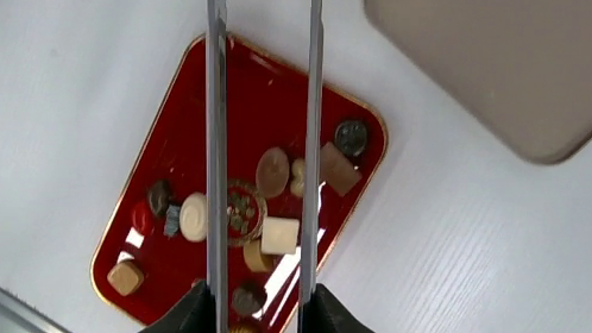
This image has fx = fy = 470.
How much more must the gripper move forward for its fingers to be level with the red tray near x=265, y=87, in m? 0.231m
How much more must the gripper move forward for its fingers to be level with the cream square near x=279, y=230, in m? 0.148m
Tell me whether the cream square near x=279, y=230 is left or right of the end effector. right
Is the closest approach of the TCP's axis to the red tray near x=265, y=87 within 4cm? no
